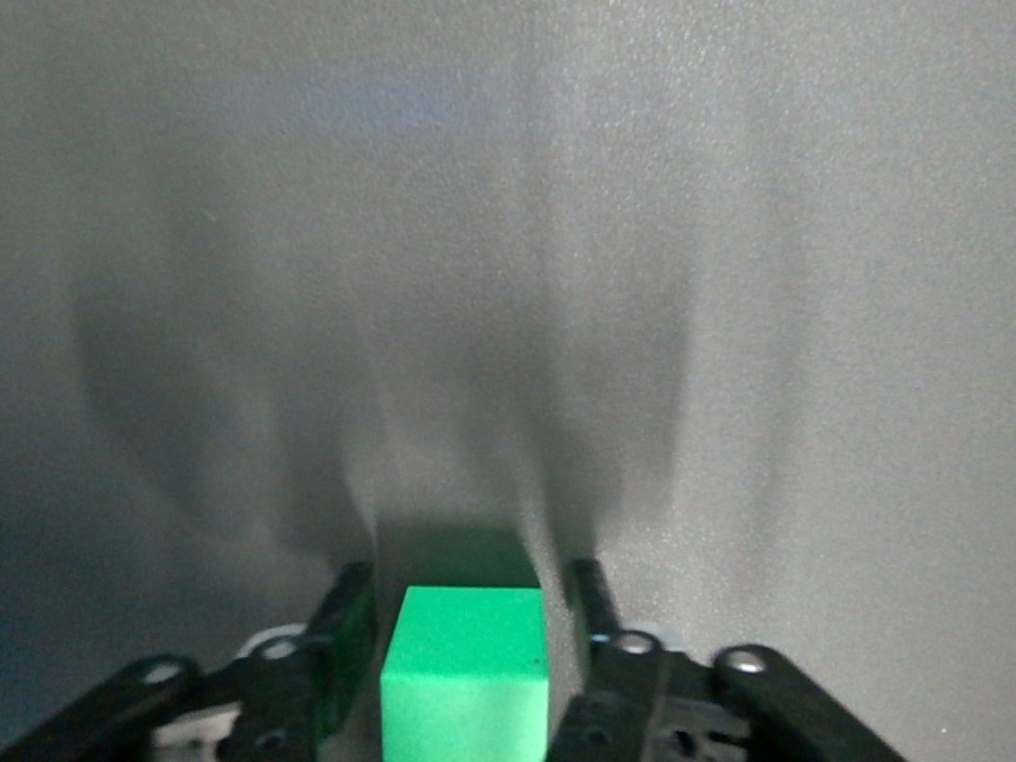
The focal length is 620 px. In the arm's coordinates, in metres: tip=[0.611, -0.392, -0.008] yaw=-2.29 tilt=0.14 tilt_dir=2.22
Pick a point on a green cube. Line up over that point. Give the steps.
Green cube: pixel (464, 675)
Spot straight below the gripper: (474, 620)
Error right in the picture ≈ 0.002 m
Error up in the picture ≈ 0.016 m (measured parallel to the ground, though from here the point appears below the landing spot)
Picture right, in the arm's axes = (cos(yaw), sin(yaw)) = (cos(-2.29), sin(-2.29)) = (-0.659, -0.752)
Picture up, in the arm's axes = (-sin(yaw), cos(yaw)) = (0.752, -0.659)
Move = error right · picture right + error up · picture up = 0.002 · (-0.659, -0.752) + 0.016 · (0.752, -0.659) = (0.011, -0.012) m
Target = tip + move = (0.611, -0.392) + (0.011, -0.012) = (0.622, -0.404) m
Length of the move = √(0.011² + (-0.012)²) = 0.016 m
Lined up to begin with (within 0.02 m)? 0.016 < 0.02, so yes
